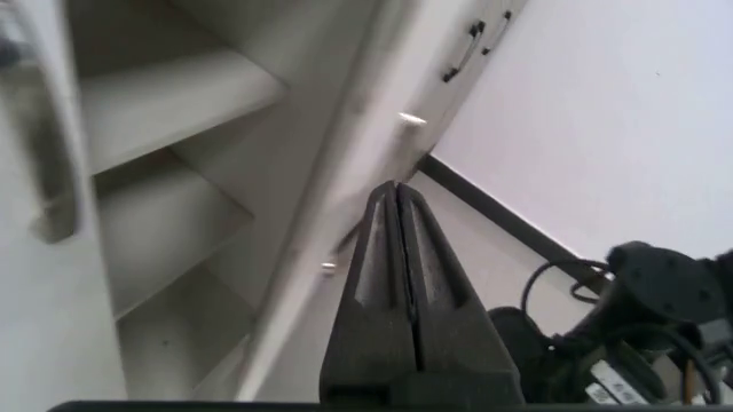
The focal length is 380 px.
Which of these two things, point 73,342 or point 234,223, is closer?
point 73,342

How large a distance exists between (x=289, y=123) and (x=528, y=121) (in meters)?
1.005

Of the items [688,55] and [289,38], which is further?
[688,55]

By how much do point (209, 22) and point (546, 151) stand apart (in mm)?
1122

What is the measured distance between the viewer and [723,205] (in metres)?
1.012

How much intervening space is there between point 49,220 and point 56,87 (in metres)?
0.063

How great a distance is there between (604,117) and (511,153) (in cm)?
27.8

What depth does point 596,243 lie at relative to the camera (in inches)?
49.96

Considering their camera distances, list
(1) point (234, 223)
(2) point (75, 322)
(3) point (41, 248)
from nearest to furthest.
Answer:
(3) point (41, 248)
(2) point (75, 322)
(1) point (234, 223)

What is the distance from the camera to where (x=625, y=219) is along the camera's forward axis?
1.187 m

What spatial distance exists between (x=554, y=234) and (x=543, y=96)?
0.476 metres

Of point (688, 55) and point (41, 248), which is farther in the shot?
point (688, 55)

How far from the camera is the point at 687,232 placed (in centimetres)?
109.2

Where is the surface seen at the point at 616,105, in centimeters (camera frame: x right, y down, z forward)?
(73.9, -30.3, 107.0)

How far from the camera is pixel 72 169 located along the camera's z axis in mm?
169

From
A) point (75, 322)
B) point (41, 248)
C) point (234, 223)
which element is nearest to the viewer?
point (41, 248)

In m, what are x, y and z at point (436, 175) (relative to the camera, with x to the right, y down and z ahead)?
(0.254, -0.119, 1.290)

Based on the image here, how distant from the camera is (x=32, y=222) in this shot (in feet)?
0.550

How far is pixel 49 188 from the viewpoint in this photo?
0.544 ft

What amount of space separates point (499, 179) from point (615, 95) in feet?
1.314

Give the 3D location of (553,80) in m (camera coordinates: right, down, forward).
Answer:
(0.574, -0.390, 1.112)

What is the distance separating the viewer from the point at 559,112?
1.151m

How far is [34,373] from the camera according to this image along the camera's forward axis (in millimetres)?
206
